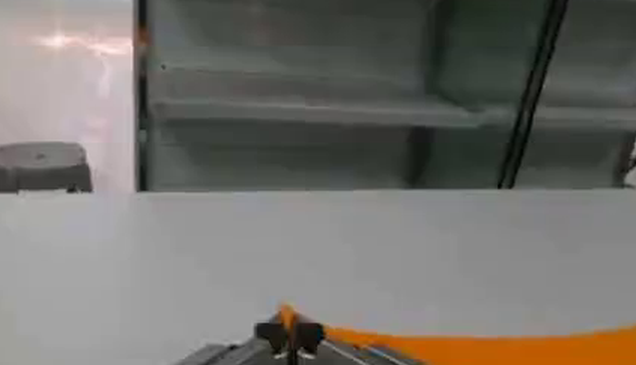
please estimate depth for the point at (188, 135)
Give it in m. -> 1.498
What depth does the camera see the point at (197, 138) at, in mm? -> 1510
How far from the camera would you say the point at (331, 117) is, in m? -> 1.245
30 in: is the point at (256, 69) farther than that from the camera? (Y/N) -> Y.
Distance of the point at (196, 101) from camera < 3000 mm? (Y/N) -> Y.
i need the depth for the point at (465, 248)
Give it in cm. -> 45.0
